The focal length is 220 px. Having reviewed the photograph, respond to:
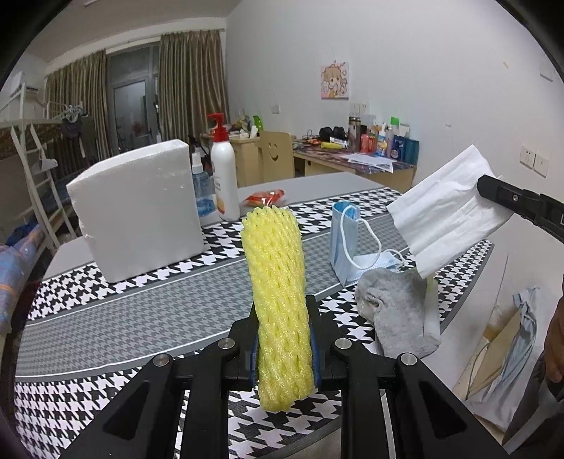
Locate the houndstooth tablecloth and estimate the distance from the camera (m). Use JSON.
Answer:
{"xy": [116, 318], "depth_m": 0.199}

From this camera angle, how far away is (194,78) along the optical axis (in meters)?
2.568

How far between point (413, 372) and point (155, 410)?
0.081 metres

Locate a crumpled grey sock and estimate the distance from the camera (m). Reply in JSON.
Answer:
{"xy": [398, 314], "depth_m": 0.178}

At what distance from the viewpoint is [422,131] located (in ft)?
3.000

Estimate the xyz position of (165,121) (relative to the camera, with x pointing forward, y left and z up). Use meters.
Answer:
(2.713, 1.912, 2.010)

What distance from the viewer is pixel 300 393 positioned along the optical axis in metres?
0.066

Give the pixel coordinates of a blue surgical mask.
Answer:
(344, 247)

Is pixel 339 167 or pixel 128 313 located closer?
pixel 128 313

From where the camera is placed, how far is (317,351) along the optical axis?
7.5 cm

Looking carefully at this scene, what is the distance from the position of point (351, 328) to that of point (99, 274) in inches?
14.94

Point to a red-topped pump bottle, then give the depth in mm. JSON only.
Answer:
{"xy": [224, 180], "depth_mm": 351}

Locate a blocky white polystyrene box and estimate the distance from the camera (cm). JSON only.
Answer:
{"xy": [138, 208], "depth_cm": 22.5}

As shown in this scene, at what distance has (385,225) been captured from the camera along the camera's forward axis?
0.386 metres

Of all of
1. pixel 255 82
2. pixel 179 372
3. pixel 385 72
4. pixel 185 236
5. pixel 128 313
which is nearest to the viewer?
pixel 179 372

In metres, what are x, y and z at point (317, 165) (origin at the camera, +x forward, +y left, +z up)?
(0.992, -0.161, 0.387)

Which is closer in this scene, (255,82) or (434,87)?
(434,87)

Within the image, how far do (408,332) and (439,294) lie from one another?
116 millimetres

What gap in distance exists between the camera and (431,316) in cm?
18.8

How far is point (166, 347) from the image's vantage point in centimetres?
17.9

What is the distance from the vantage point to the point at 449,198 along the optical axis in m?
0.143

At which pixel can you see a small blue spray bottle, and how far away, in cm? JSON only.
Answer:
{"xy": [202, 191], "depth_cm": 40.2}

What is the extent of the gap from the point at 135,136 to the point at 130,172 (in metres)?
3.820
